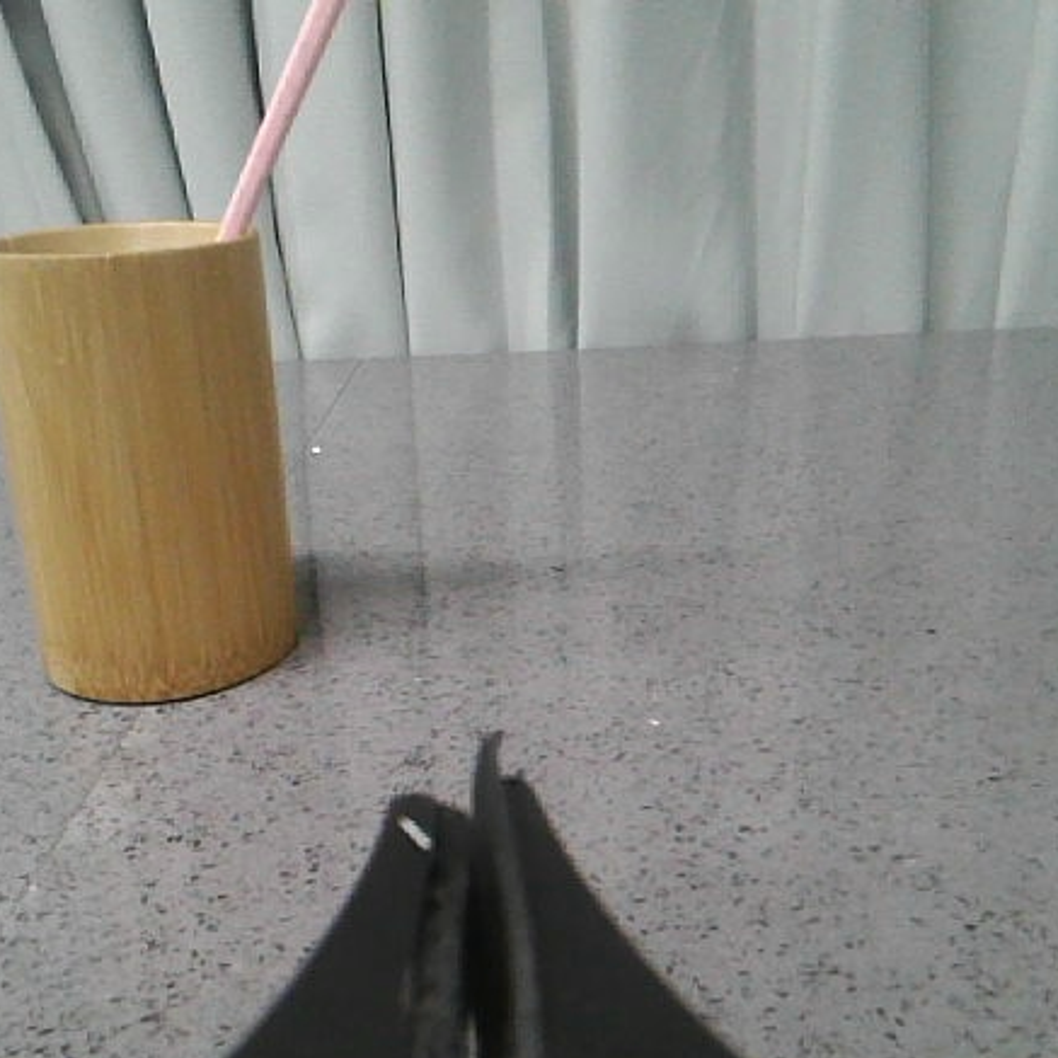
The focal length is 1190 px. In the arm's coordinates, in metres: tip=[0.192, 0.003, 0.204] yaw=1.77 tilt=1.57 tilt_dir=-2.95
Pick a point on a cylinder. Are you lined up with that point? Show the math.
Cylinder: at (141, 456)
Spot straight below the gripper: below the image
Gap right in the image ≈ -0.088 m
Gap up in the image ≈ 0.217 m
Image right, in the arm's axes = (cos(yaw), sin(yaw)) = (cos(1.77), sin(1.77)) = (-0.198, 0.980)
Image up, in the arm's axes = (-sin(yaw), cos(yaw)) = (-0.980, -0.198)
Move = gap right · image right + gap up · image up = -0.088 · (-0.198, 0.980) + 0.217 · (-0.980, -0.198) = (-0.195, -0.129) m
New position = tip + move = (0.192, 0.003) + (-0.195, -0.129) = (-0.003, -0.126) m
Distance to move = √((-0.195)² + (-0.129)²) = 0.234 m
Lined up (within 0.02 m)? 0.234 ≥ 0.02, so no
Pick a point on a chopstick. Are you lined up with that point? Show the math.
Chopstick: at (284, 119)
Spot straight below the gripper: below the image
Gap right in the image ≈ -0.040 m
Gap up in the image ≈ 0.252 m
Image right, in the arm's axes = (cos(yaw), sin(yaw)) = (cos(1.77), sin(1.77)) = (-0.198, 0.980)
Image up, in the arm's axes = (-sin(yaw), cos(yaw)) = (-0.980, -0.198)
Move = gap right · image right + gap up · image up = -0.040 · (-0.198, 0.980) + 0.252 · (-0.980, -0.198) = (-0.239, -0.089) m
New position = tip + move = (0.192, 0.003) + (-0.239, -0.089) = (-0.047, -0.086) m
Distance to move = √((-0.239)² + (-0.089)²) = 0.255 m
Lined up (within 0.02 m)? 0.255 ≥ 0.02, so no
